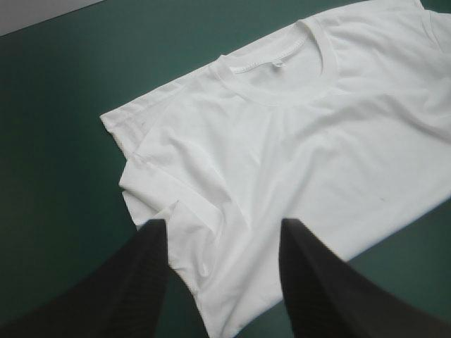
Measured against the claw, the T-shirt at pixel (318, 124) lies right.
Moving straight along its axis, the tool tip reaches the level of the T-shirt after 35.1 cm.
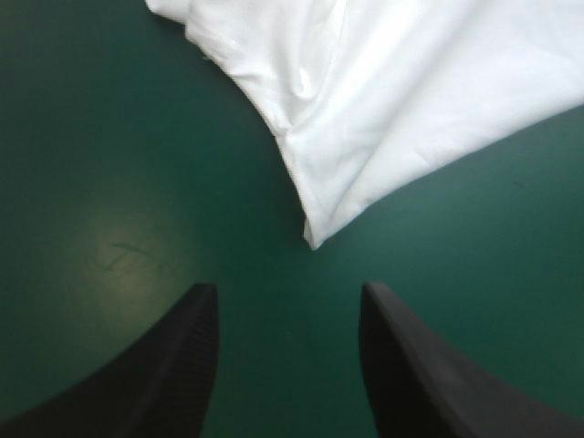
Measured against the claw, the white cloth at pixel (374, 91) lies right.
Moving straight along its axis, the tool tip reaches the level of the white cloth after 10.8 cm.
